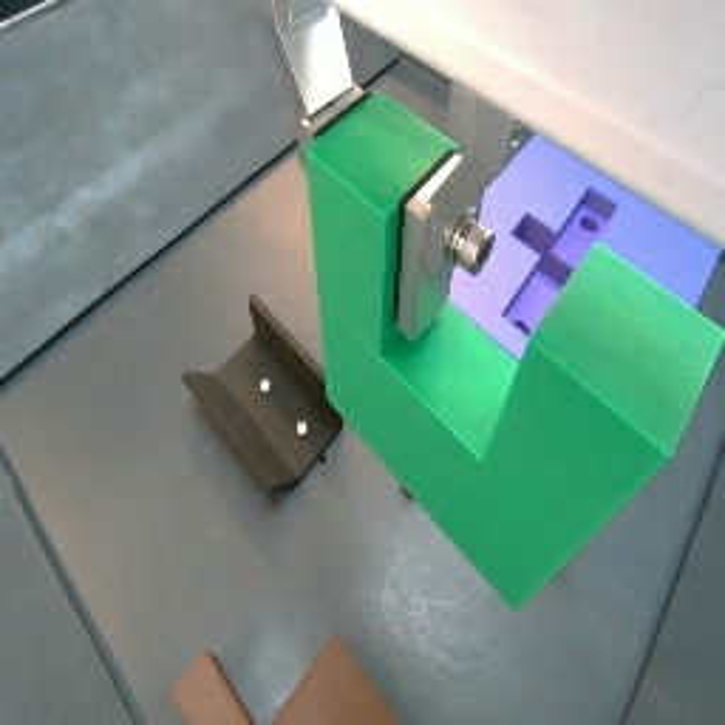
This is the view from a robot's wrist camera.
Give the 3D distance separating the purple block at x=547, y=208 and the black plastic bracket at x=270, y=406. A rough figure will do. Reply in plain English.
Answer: Approximately 13 in.
